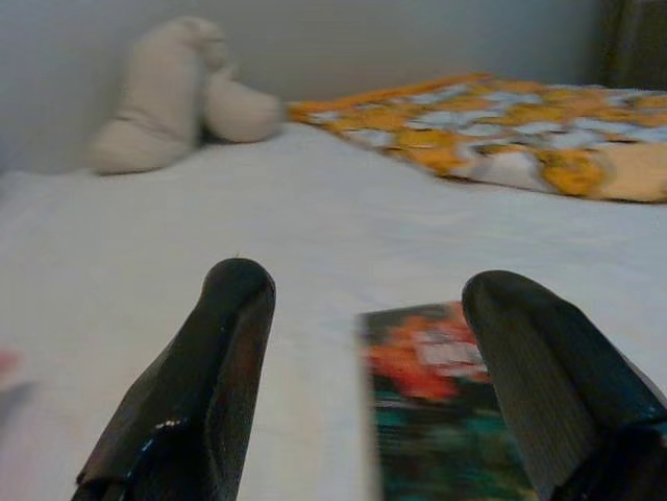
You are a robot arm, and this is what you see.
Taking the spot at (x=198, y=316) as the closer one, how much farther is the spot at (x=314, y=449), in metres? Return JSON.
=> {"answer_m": 0.246}
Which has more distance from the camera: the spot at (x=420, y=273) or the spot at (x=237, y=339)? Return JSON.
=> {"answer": "spot at (x=420, y=273)"}
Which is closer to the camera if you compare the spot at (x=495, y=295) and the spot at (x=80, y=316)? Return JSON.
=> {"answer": "spot at (x=495, y=295)"}
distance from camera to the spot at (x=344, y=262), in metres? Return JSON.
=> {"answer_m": 0.545}
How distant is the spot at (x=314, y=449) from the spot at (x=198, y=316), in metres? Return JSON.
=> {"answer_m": 0.282}
